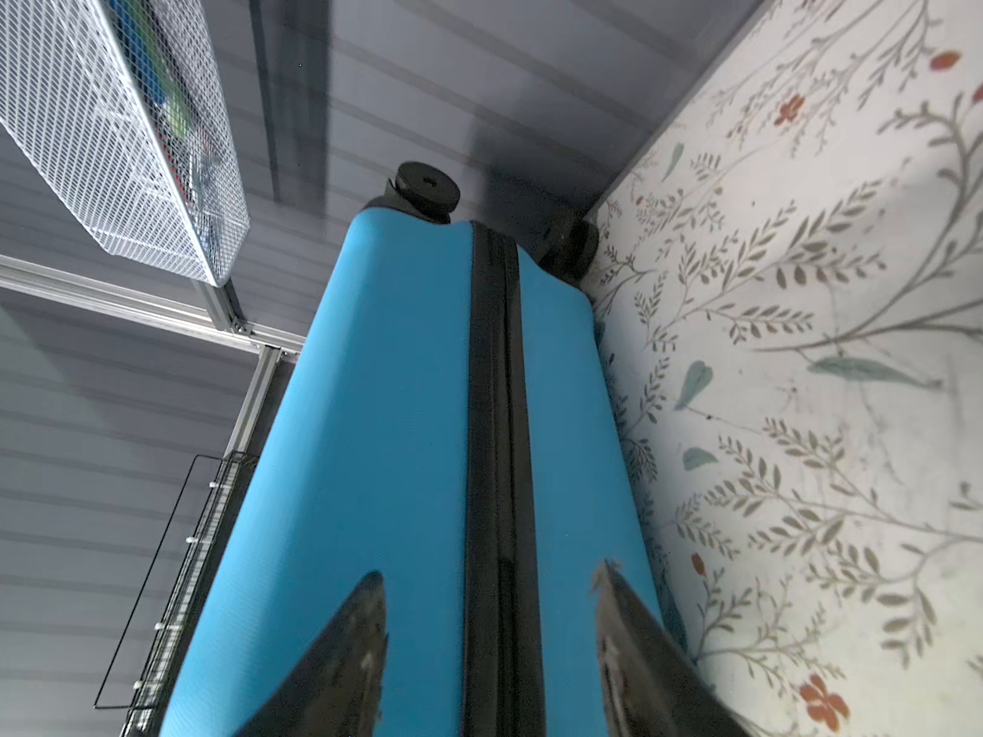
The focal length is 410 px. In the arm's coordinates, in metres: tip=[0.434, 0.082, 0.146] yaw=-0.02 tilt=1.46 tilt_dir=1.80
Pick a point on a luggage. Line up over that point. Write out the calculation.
Luggage: pixel (438, 487)
Going straight down, the gripper lands at: (874, 661)
Error right in the picture: about -0.063 m
Error up in the picture: about 0.063 m
Picture right, in the arm's axes = (cos(yaw), sin(yaw)) = (cos(-0.02), sin(-0.02)) = (1.000, -0.020)
Picture up, in the arm's axes = (-sin(yaw), cos(yaw)) = (0.020, 1.000)
Move = error right * picture right + error up * picture up = -0.063 * (1.000, -0.020) + 0.063 * (0.020, 1.000) = (-0.062, 0.064) m
New position = tip + move = (0.434, 0.082) + (-0.062, 0.064) = (0.372, 0.146) m
Distance to move = sqrt((-0.062)^2 + 0.064^2) = 0.089 m
Already lined up (within 0.02 m)? 0.089 >= 0.02, so no
